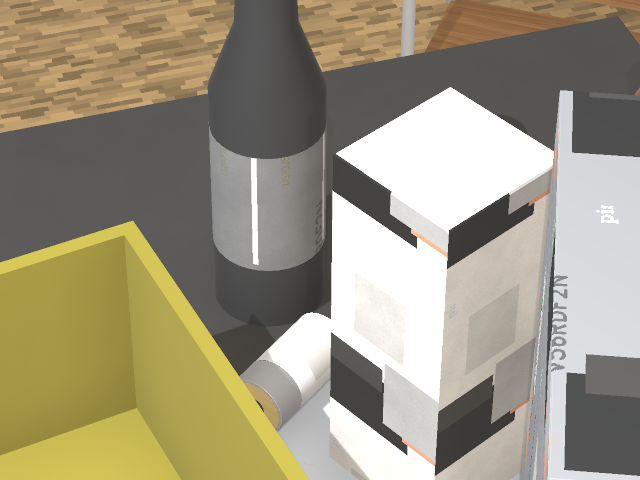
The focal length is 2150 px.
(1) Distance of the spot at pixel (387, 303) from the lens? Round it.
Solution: 38 inches
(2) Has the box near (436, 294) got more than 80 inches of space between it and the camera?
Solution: Nope
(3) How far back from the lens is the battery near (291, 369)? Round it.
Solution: 43 inches
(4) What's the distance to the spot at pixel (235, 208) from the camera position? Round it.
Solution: 43 inches
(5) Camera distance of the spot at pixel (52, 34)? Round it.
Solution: 113 inches
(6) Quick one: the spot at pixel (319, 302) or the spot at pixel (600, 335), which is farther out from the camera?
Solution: The spot at pixel (319, 302)
